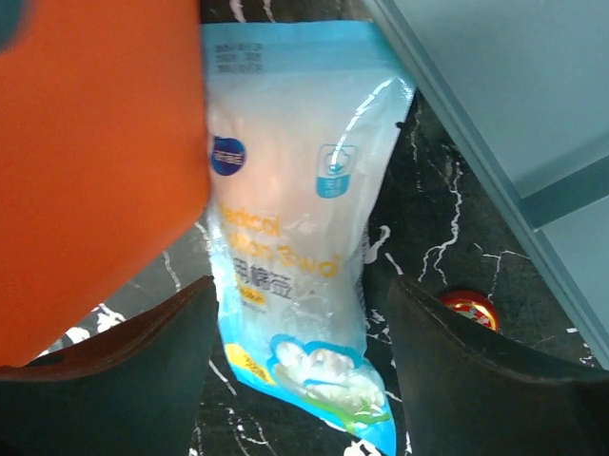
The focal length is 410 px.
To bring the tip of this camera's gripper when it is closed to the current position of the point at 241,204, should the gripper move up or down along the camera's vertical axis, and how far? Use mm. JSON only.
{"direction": "up", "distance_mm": 29}

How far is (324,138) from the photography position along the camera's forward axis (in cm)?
13.3

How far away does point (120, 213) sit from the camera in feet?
0.406

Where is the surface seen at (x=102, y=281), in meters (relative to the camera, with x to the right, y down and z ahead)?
(-0.061, 0.016, 0.123)

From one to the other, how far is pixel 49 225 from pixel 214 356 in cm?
14.4

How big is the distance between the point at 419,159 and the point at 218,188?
7.9cm

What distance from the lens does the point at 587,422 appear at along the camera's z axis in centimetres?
4.8

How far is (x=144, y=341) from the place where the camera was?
86 mm

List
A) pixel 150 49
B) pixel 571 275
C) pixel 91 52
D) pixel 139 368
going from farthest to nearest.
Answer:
pixel 571 275 > pixel 150 49 > pixel 91 52 > pixel 139 368

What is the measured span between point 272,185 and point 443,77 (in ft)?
0.222

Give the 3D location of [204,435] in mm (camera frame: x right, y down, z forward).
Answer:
(-64, 132, 259)

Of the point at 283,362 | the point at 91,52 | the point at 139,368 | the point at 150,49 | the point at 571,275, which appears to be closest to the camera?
the point at 139,368

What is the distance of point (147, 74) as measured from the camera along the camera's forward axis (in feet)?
0.408

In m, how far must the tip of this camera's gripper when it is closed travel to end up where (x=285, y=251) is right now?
0.013

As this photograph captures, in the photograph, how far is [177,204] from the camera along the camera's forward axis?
15.3 cm

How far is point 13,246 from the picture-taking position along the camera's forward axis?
92mm

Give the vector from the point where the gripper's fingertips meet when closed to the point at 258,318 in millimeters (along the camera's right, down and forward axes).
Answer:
(-18, 18, 26)

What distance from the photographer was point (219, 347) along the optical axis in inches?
8.71

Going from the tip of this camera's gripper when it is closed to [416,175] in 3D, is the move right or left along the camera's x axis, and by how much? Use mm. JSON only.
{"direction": "right", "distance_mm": 43}

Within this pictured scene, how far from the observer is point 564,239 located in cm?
14.5

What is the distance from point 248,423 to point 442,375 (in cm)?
18.5

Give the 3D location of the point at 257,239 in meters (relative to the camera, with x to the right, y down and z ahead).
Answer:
(-0.018, 0.005, 0.156)

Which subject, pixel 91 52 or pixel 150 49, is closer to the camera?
pixel 91 52

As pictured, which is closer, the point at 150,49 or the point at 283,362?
the point at 150,49

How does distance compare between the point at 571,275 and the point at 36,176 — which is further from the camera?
the point at 571,275

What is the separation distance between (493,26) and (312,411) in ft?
0.581

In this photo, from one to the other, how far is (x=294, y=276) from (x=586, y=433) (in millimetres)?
112
